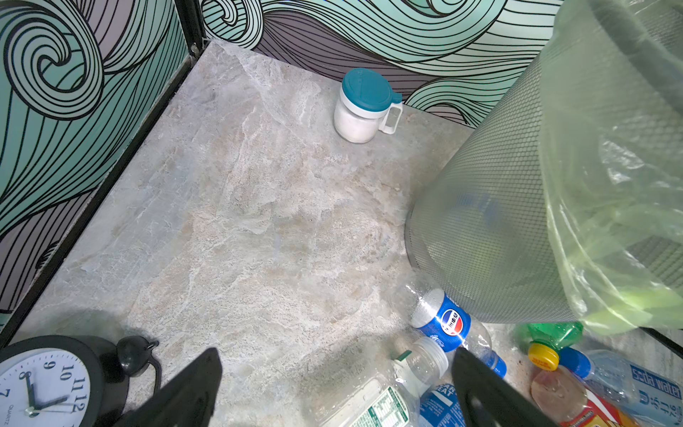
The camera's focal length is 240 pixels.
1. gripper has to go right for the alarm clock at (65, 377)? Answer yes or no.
no
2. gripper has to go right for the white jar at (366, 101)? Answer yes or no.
yes
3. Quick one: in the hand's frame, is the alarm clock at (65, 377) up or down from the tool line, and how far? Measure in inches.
down: 4.6 in
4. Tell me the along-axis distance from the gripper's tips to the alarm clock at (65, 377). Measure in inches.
roughly 2.7 in
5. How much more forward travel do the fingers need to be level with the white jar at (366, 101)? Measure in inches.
roughly 13.5 in
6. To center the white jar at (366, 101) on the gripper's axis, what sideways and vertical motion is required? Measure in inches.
right: 2.0 in, up: 2.9 in
